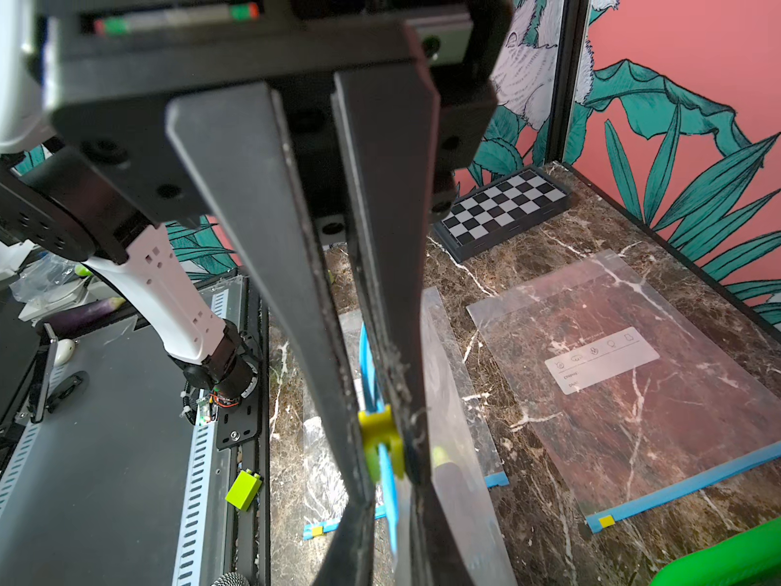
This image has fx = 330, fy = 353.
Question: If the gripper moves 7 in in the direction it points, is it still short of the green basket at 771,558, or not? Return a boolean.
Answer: False

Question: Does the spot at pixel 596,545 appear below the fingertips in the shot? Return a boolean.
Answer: True

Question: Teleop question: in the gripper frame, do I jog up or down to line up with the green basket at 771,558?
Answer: Down

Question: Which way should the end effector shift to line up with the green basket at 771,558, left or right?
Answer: right

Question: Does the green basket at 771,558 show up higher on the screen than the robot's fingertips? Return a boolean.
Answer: False

